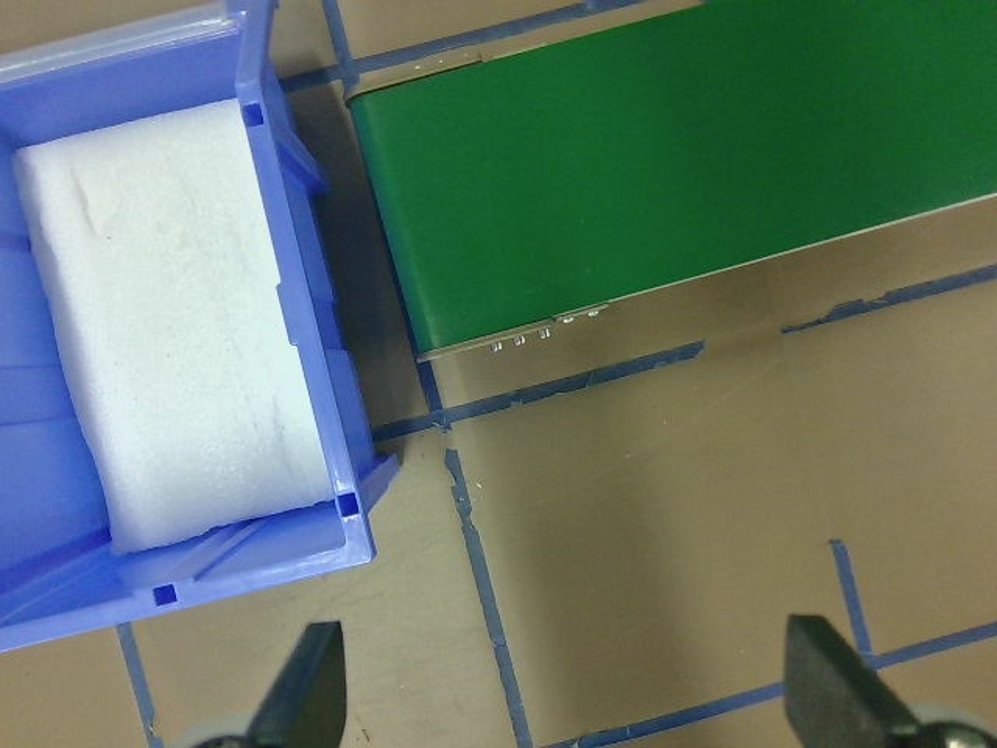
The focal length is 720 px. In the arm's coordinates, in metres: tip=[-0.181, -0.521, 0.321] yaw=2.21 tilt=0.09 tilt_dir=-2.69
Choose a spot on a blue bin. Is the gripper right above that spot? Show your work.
Blue bin: pixel (64, 583)
Where the gripper would land: (513, 453)
Error right in the image ~ -0.254 m
Error up in the image ~ -0.059 m
Image right, in the arm's axes = (cos(yaw), sin(yaw)) = (cos(2.21), sin(2.21)) = (-0.597, 0.803)
Image up, in the arm's axes = (-sin(yaw), cos(yaw)) = (-0.803, -0.597)
Move = error right * image right + error up * image up = -0.254 * (-0.597, 0.803) + (-0.059) * (-0.803, -0.597) = (0.199, -0.169) m
Target = tip + move = (-0.181, -0.521) + (0.199, -0.169) = (0.018, -0.690) m
Distance to move = sqrt(0.199**2 + (-0.169)**2) = 0.261 m
Lined up (within 0.02 m)? 0.261 >= 0.02, so no
